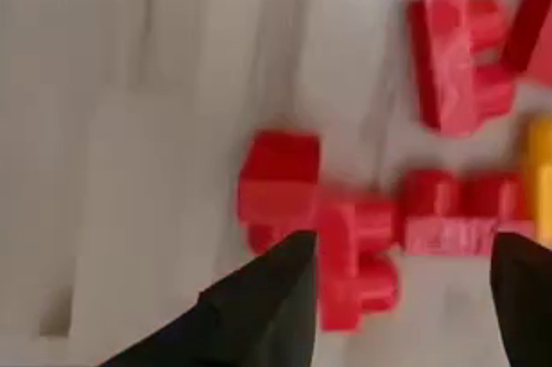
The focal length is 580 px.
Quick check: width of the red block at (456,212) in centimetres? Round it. 4
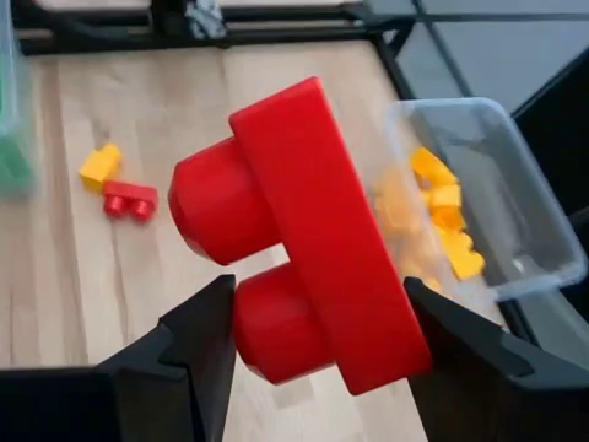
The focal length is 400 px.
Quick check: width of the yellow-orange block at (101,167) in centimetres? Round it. 4
